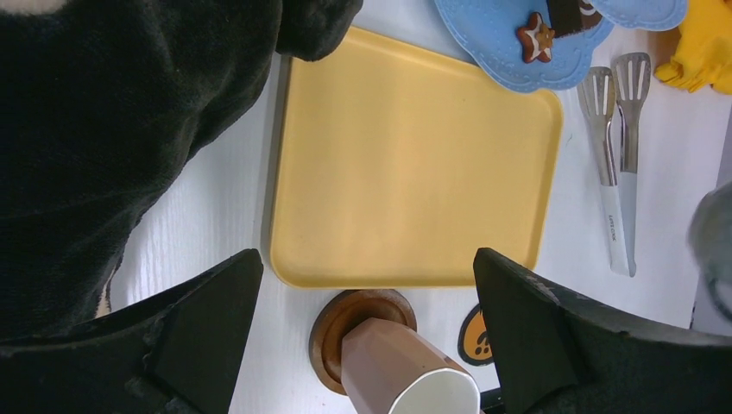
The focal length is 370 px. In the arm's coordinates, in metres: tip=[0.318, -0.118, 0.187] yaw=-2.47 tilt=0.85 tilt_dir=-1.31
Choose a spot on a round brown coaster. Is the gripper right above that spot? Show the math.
Round brown coaster: pixel (356, 305)
Going straight down, the gripper lands at: (280, 207)
Offset right in the image ≈ 0.066 m
Offset up in the image ≈ -0.096 m
Image right, in the arm's axes = (cos(yaw), sin(yaw)) = (cos(-2.47), sin(-2.47)) = (-0.783, -0.622)
Image up, in the arm's axes = (-sin(yaw), cos(yaw)) = (0.622, -0.783)
Move = offset right × image right + offset up × image up = 0.066 × (-0.783, -0.622) + (-0.096) × (0.622, -0.783) = (-0.111, 0.034) m
Goal = tip + move = (0.318, -0.118) + (-0.111, 0.034) = (0.207, -0.084) m
Length of the move = √((-0.111)² + 0.034²) = 0.116 m
Lined up (within 0.02 m)? 0.116 ≥ 0.02, so no
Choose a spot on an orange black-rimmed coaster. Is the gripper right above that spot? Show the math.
Orange black-rimmed coaster: pixel (474, 347)
Going straight down, the gripper lands at: (280, 207)
Offset right in the image ≈ 0.216 m
Offset up in the image ≈ -0.177 m
Image right, in the arm's axes = (cos(yaw), sin(yaw)) = (cos(-2.47), sin(-2.47)) = (-0.783, -0.622)
Image up, in the arm's axes = (-sin(yaw), cos(yaw)) = (0.622, -0.783)
Move = offset right × image right + offset up × image up = 0.216 × (-0.783, -0.622) + (-0.177) × (0.622, -0.783) = (-0.279, 0.004) m
Goal = tip + move = (0.318, -0.118) + (-0.279, 0.004) = (0.039, -0.114) m
Length of the move = √((-0.279)² + 0.004²) = 0.279 m
Lined up (within 0.02 m)? 0.279 ≥ 0.02, so no
